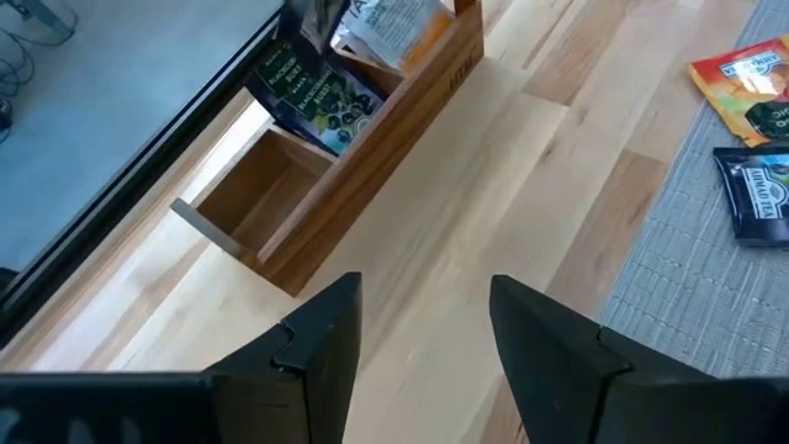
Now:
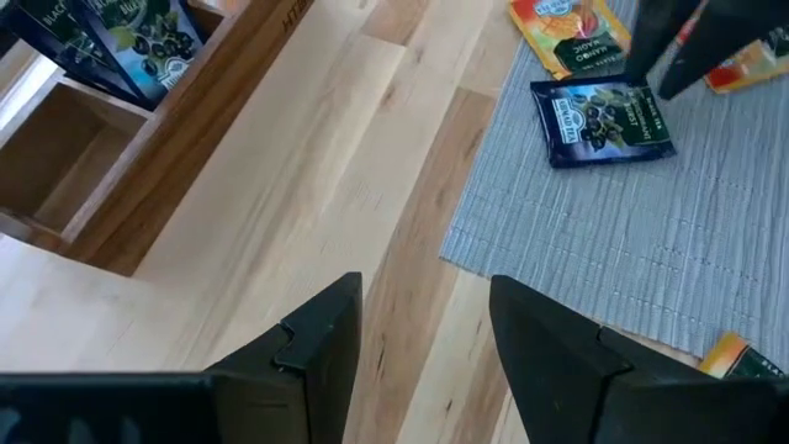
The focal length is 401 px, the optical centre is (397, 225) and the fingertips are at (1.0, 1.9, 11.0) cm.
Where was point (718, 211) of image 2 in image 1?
out of view
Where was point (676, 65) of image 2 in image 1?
out of view
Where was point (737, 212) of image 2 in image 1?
out of view
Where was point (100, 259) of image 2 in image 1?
[278, 279]
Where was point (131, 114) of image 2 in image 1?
[319, 157]
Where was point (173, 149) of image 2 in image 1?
[347, 191]
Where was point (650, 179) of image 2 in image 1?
out of view
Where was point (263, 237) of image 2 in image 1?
[413, 278]
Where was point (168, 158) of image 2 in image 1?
[342, 198]
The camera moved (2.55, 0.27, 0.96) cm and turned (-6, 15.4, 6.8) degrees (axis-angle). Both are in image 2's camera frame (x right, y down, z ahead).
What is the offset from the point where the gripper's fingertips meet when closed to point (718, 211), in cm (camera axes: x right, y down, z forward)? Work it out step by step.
Same point in image 1: out of view, so can't triangulate
Depth by eye ≈ 23.2 cm
Right of the camera ≈ 18.8 cm
Down from the camera ≈ -0.8 cm
From the fingertips = (right, down, depth) - fingertips = (18.8, -0.8, 23.2) - (1.0, 1.9, 11.0) = (17.8, -2.7, 12.2) cm
Between the fingers? no
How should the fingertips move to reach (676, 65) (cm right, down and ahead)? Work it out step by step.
Same point in image 1: out of view, so can't triangulate
Depth by eye ≈ 23.9 cm
Right of the camera ≈ 16.9 cm
Down from the camera ≈ -9.6 cm
From the fingertips = (right, down, depth) - fingertips = (16.9, -9.6, 23.9) - (1.0, 1.9, 11.0) = (15.9, -11.5, 12.9) cm
Between the fingers? no
